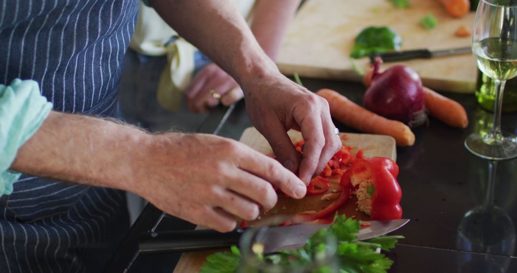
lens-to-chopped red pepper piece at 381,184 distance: 94.1 centimeters
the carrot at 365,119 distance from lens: 114.5 centimeters
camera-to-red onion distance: 113.6 centimeters
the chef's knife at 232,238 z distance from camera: 89.9 centimeters
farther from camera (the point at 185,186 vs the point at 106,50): the point at 106,50
